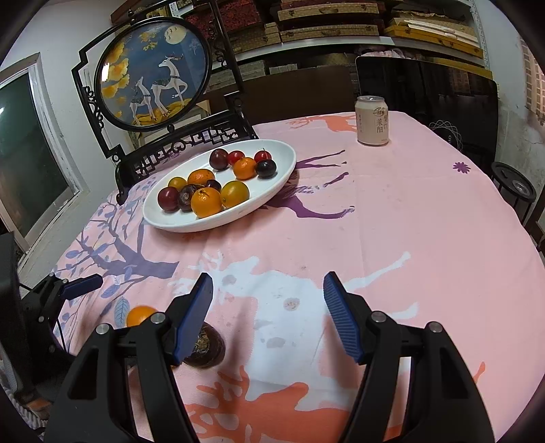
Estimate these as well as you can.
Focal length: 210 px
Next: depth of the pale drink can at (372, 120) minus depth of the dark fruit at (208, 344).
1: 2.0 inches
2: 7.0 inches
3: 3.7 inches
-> 2
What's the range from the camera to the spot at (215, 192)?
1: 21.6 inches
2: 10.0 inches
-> 2
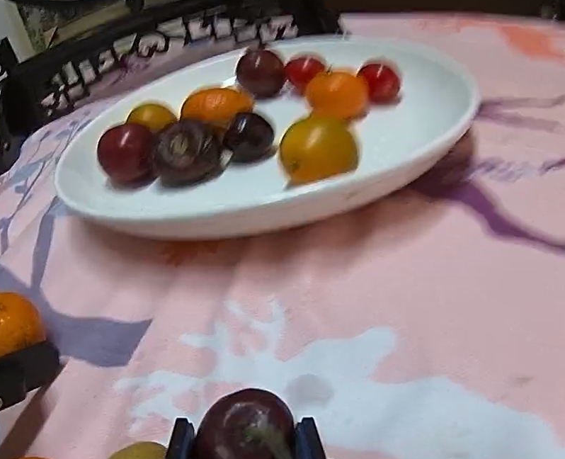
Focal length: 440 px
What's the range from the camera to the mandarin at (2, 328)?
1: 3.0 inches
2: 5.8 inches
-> 2
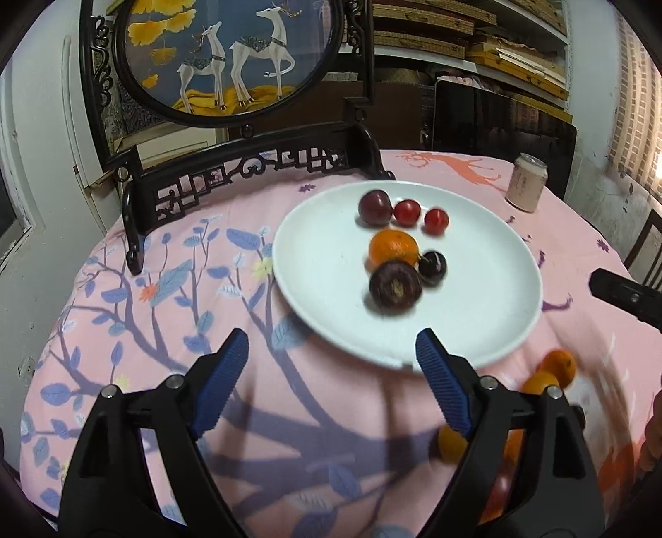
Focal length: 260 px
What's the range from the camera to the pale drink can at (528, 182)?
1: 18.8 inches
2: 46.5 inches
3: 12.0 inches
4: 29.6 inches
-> 3
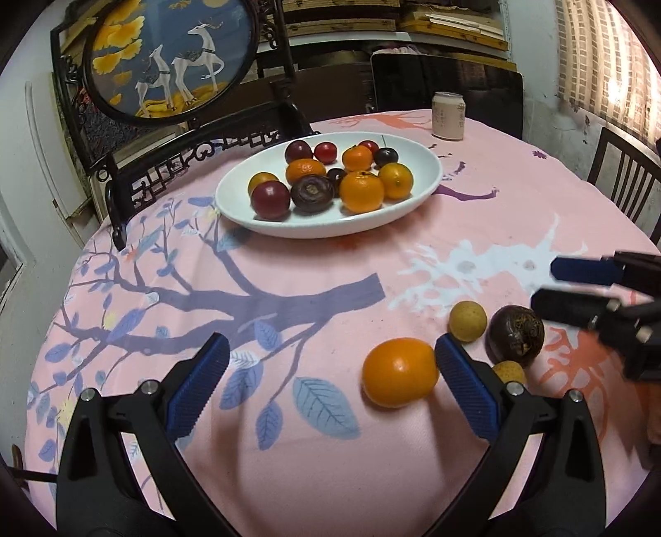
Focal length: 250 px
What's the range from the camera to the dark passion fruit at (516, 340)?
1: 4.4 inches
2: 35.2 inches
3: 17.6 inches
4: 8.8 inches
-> 1
